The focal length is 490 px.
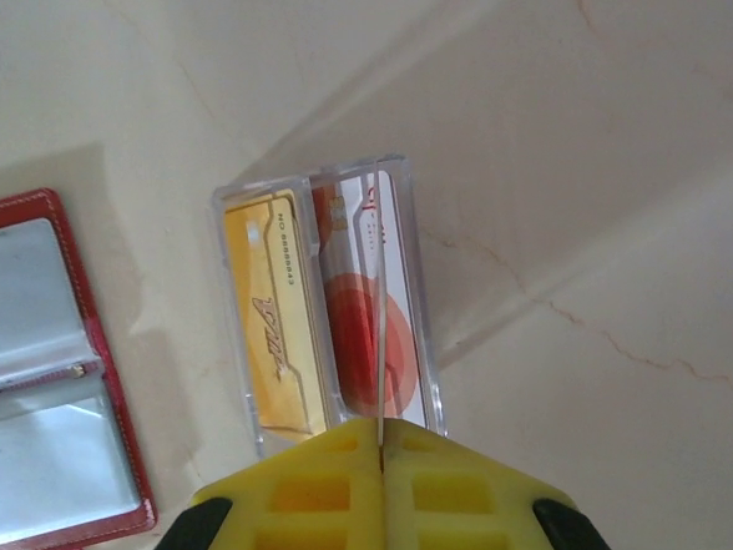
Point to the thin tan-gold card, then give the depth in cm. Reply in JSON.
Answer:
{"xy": [276, 326], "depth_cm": 18.2}

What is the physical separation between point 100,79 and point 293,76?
0.083 meters

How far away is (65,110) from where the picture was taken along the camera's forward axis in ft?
0.686

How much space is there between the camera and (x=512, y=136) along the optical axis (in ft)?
0.672

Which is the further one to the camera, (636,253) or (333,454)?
(636,253)

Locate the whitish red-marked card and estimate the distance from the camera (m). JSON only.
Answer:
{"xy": [405, 332], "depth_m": 0.157}

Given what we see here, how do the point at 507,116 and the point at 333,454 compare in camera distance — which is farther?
the point at 507,116

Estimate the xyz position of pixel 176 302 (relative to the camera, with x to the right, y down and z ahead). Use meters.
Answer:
(-0.083, 0.012, 0.216)

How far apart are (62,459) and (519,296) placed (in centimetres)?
21.1

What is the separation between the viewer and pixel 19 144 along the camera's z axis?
0.211m

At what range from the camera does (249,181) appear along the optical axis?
21.0 cm

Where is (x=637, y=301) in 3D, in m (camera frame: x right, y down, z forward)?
(0.118, 0.011, 0.210)

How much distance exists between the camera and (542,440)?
0.714 feet

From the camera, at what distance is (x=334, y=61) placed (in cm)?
20.4

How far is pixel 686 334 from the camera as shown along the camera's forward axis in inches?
8.31

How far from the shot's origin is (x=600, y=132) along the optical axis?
204 mm

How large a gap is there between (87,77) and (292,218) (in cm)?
12.2
